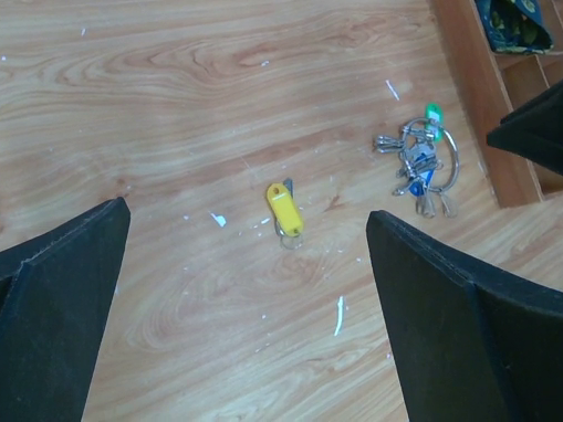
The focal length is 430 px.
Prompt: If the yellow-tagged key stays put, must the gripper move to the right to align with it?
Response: yep

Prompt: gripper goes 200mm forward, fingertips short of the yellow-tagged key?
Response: nope

